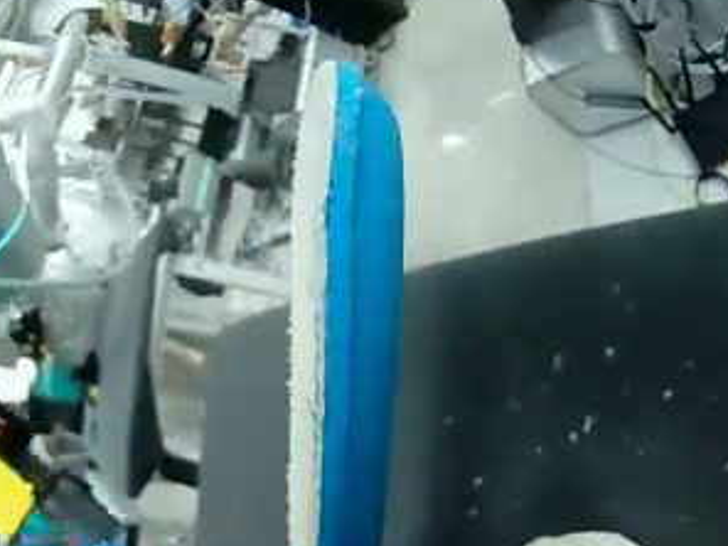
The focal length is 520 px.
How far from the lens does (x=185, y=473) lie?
1.171 meters

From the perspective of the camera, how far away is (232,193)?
301.4cm

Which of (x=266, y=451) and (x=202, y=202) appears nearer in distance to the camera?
(x=266, y=451)

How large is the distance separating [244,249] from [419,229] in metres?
1.278

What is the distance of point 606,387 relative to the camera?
0.227m

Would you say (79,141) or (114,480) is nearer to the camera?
(114,480)

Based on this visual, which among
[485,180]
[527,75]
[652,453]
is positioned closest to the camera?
[652,453]

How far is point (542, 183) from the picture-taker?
120.9 centimetres

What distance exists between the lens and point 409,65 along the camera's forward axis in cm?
182.9

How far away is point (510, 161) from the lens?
131.8 cm

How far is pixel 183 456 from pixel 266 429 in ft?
2.638

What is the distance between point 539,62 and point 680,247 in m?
0.791

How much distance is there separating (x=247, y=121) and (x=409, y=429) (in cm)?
214.9

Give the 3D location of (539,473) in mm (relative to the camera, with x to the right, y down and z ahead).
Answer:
(92, 99, 242)

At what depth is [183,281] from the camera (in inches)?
51.61

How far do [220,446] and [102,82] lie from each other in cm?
181.3

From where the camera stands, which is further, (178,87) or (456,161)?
(178,87)

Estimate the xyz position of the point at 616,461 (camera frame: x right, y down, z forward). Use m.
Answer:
(0.119, 0.081, 0.210)

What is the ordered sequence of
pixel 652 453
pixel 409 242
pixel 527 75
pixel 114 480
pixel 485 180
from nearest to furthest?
pixel 652 453 < pixel 527 75 < pixel 114 480 < pixel 485 180 < pixel 409 242

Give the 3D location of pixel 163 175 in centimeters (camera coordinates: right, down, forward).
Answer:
(-137.6, -73.2, 343.9)

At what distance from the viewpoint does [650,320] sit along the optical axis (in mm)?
217

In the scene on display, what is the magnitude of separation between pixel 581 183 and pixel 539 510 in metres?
1.022

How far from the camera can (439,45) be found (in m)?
1.710
